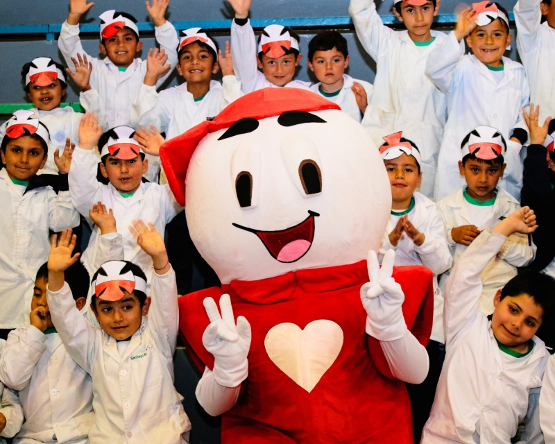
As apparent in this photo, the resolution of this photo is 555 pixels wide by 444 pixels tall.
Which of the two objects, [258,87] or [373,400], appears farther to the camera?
[258,87]

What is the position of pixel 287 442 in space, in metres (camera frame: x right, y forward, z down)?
(0.03, 2.04, 0.65)

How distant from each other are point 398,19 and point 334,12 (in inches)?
31.2

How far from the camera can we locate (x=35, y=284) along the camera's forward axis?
2.83m

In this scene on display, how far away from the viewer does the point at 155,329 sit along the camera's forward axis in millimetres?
2555

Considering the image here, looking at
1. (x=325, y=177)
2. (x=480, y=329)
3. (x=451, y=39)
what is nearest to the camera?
(x=325, y=177)

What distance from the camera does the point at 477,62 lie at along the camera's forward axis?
3758 millimetres

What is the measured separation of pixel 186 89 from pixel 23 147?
1092mm

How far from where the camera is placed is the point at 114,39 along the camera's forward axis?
4168 mm

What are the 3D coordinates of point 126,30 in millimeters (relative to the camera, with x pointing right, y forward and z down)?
(-906, 4145, -1147)

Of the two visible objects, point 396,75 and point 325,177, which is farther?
point 396,75

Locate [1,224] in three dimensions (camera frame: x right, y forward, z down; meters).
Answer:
(-1.32, 3.29, 0.01)

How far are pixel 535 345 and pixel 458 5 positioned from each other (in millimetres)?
2784

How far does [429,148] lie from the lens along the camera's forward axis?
3.84 m

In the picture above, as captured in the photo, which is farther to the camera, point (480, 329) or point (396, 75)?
point (396, 75)

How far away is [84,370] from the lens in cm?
275

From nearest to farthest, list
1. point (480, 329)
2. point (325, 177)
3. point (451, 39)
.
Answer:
point (325, 177), point (480, 329), point (451, 39)

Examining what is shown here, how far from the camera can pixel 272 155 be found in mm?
2076

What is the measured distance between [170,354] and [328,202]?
97cm

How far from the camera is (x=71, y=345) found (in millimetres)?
2582

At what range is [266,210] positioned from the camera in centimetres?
204

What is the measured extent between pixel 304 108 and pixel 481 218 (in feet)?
4.39

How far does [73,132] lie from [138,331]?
176 centimetres
